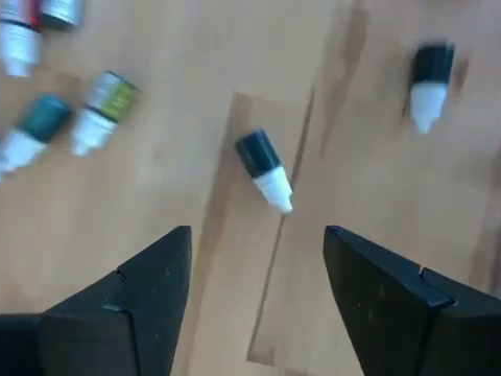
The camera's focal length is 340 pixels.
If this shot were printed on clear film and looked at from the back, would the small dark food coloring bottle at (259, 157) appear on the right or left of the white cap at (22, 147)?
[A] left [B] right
[A]
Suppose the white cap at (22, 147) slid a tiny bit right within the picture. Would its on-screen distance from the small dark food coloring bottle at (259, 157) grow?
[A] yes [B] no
[B]
